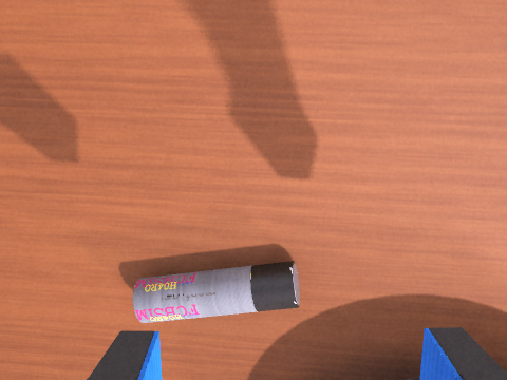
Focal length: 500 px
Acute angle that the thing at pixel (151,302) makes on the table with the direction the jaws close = 12 deg
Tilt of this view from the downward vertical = 29 deg
